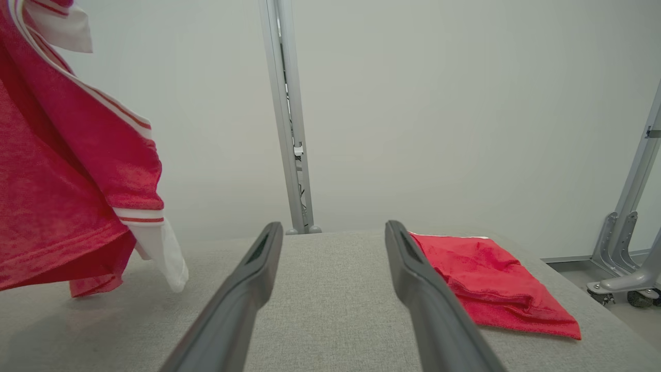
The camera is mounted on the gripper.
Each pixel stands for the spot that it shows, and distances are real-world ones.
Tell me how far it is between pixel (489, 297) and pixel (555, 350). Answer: 7.4 centimeters
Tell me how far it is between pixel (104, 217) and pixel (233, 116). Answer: 50.8 centimeters
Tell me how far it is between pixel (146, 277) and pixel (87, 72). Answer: 61.7 centimeters
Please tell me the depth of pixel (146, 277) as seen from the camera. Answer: 37.6 centimeters
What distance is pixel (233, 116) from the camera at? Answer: 67.1 centimeters
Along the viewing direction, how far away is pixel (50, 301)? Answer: 33.3 centimeters
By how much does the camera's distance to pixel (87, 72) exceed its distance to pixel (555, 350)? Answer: 38.7 centimeters
